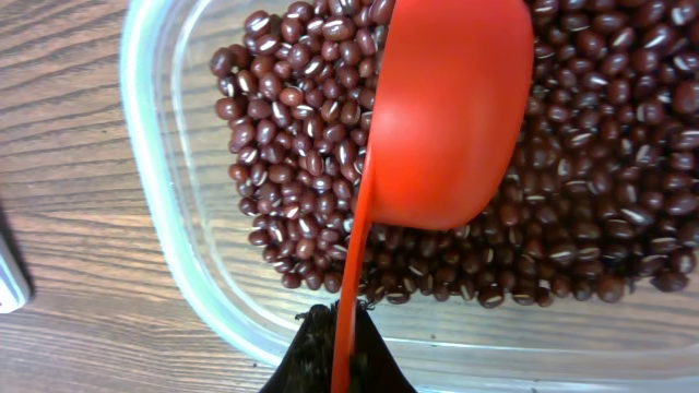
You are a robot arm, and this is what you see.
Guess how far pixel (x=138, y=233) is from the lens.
~19.5 cm
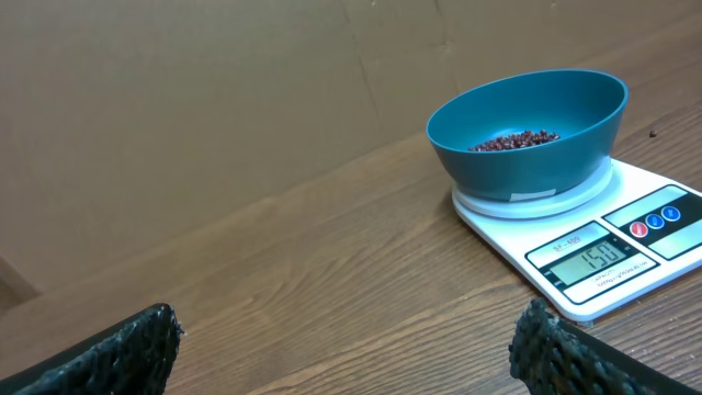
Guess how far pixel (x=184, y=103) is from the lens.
~53.2 cm
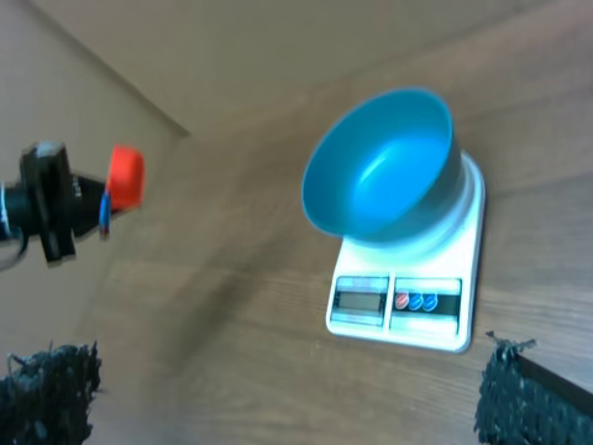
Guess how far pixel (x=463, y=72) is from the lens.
~51.1 cm
